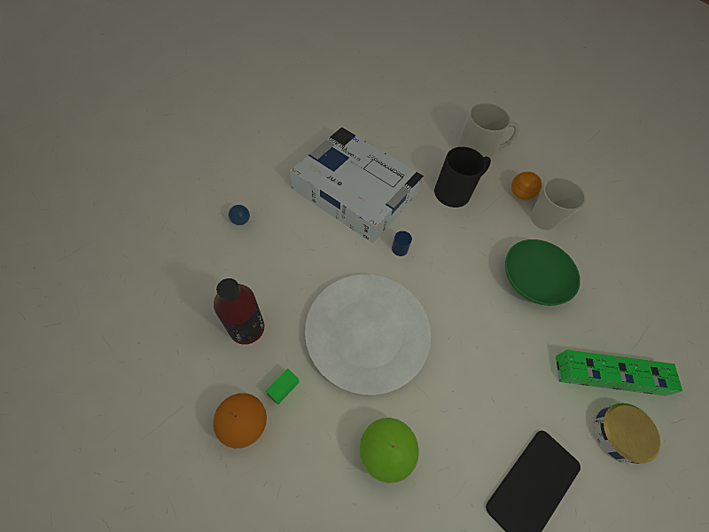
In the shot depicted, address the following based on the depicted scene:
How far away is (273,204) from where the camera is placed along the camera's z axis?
807 millimetres

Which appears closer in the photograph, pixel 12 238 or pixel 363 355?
pixel 363 355

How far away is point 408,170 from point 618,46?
35.44 inches

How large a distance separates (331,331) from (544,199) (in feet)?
1.571

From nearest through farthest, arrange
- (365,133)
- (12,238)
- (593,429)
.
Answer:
(593,429), (12,238), (365,133)

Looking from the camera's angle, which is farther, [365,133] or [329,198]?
[365,133]

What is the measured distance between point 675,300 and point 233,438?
32.63 inches

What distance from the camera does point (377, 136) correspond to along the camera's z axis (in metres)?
0.924

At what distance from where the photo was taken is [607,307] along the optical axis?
742 mm

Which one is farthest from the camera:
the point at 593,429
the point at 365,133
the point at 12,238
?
the point at 365,133

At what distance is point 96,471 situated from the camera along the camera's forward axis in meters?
0.558

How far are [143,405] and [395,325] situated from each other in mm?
418

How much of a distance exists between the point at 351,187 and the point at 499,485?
1.821 feet

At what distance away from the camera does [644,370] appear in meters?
0.645

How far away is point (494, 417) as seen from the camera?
0.630 m

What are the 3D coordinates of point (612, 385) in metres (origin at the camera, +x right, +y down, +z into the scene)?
(0.422, 0.195, 0.647)

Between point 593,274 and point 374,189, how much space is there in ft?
1.510

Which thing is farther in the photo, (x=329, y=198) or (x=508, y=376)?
(x=329, y=198)

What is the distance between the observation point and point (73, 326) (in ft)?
2.153

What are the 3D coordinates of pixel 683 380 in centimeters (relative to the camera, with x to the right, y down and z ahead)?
(56.6, 19.7, 68.1)

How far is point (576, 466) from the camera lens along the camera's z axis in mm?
595

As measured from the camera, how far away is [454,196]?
0.805m

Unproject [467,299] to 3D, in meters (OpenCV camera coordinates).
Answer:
(0.209, 0.061, 0.730)
